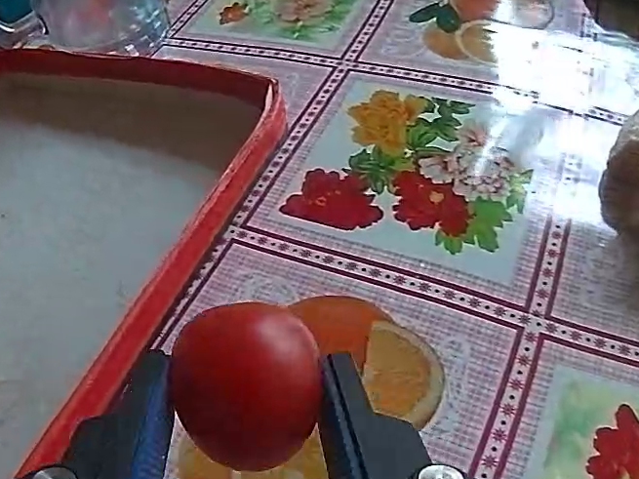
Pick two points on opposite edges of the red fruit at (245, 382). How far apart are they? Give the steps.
Real span: about 3.4 cm
Edges: (245, 302), (245, 469)
Span in pixels = 469 - 302 = 167 px
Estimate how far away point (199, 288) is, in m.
0.227
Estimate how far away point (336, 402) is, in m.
0.103
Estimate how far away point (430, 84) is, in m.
0.283
